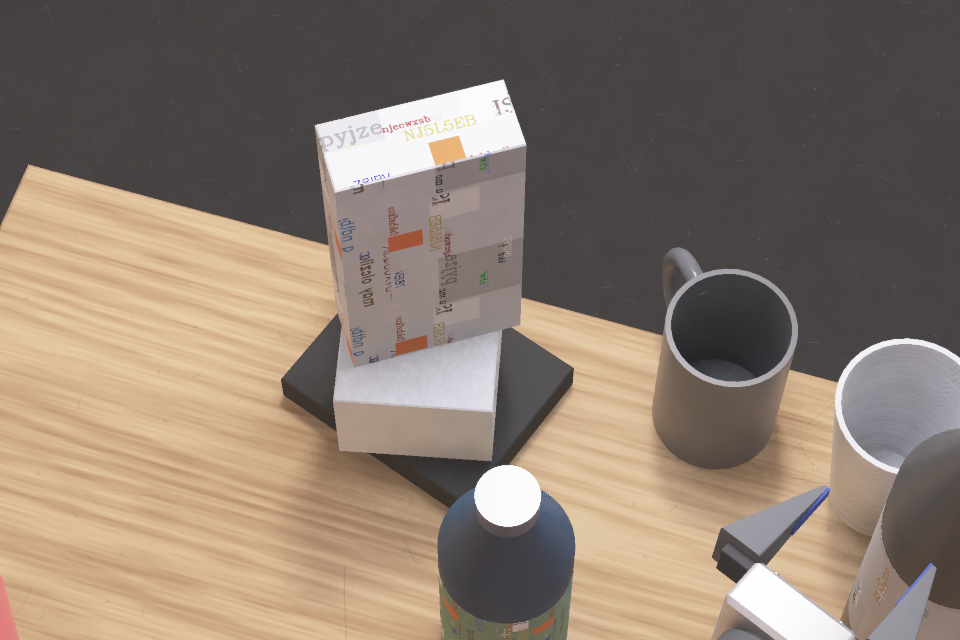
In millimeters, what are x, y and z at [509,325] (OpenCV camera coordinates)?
(15, 3, 1224)

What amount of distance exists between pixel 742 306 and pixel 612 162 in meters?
1.229

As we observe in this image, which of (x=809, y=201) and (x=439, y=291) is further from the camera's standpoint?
(x=809, y=201)

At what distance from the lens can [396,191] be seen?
1072 millimetres

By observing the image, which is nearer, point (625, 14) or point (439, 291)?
point (439, 291)

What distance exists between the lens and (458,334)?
1.217 m

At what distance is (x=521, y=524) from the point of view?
106.1 cm

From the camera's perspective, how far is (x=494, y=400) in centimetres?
123.3

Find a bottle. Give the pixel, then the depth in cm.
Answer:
(505,561), 108.7 cm

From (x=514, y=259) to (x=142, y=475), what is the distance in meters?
0.260

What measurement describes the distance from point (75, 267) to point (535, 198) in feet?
3.768

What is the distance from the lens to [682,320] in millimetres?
1249

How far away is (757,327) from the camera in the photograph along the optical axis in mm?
1260

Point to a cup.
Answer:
(887,421)

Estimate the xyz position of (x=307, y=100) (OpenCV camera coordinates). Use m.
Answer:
(-0.183, -0.232, 2.504)

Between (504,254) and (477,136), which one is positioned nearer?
(477,136)

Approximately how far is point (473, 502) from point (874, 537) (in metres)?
0.195

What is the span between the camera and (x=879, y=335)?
7.798 feet

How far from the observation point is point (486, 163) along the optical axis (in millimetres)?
1072
